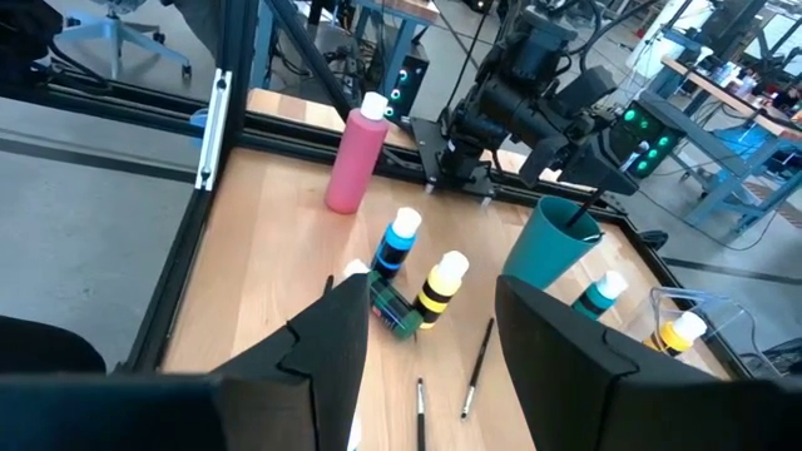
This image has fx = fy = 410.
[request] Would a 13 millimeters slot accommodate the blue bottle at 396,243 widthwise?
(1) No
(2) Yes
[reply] (1) No
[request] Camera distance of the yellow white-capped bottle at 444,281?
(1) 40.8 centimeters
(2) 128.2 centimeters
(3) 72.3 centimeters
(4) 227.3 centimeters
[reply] (1) 40.8 centimeters
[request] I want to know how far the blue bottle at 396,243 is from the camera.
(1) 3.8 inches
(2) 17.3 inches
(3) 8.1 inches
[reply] (2) 17.3 inches
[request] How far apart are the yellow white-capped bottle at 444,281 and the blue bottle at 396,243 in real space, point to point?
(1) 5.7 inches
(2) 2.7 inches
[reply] (2) 2.7 inches
